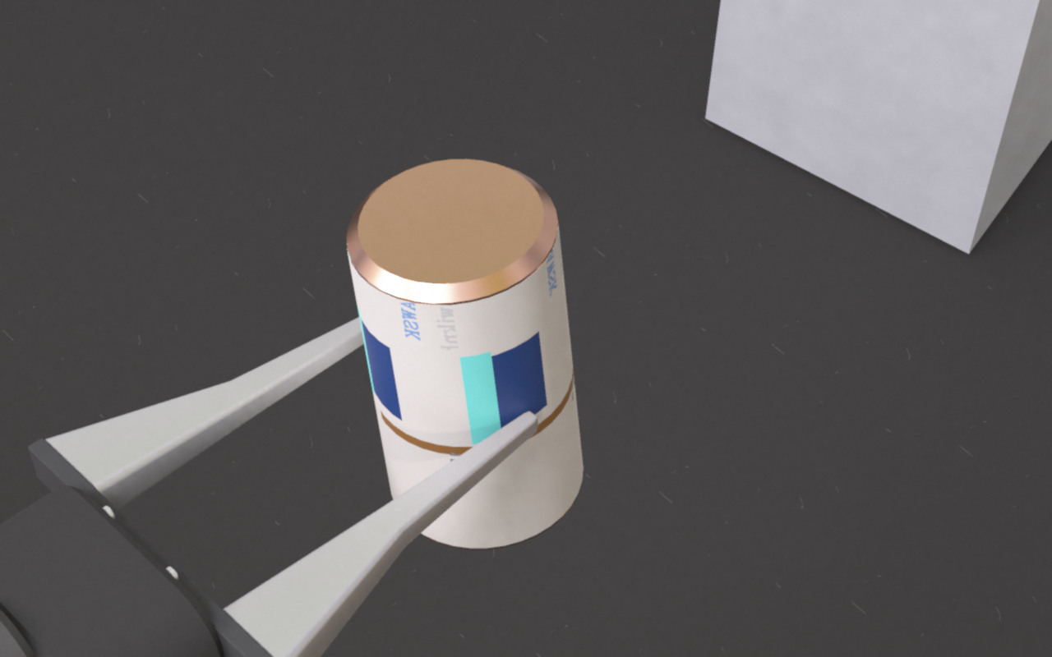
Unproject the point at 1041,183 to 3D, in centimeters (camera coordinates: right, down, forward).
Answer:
(40.6, -11.4, 199.4)

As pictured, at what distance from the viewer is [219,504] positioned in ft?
5.90

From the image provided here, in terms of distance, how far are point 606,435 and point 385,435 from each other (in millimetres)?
1019

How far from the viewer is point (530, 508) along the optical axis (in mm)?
835

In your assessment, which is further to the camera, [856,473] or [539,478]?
[856,473]

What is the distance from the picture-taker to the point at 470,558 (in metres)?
1.78

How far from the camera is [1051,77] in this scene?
6.199 feet

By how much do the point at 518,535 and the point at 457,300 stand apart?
110mm

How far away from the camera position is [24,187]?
77.28 inches

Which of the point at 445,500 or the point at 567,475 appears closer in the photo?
the point at 445,500

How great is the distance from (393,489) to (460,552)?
3.067 feet

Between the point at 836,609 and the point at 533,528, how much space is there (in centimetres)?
95.4

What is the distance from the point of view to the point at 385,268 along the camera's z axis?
2.531 feet

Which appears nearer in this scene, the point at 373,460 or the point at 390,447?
the point at 390,447

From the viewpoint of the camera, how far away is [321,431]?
183.8cm

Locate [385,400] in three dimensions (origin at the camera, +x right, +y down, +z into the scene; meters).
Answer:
(-0.045, 0.023, 0.813)

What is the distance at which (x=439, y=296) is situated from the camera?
30.09 inches
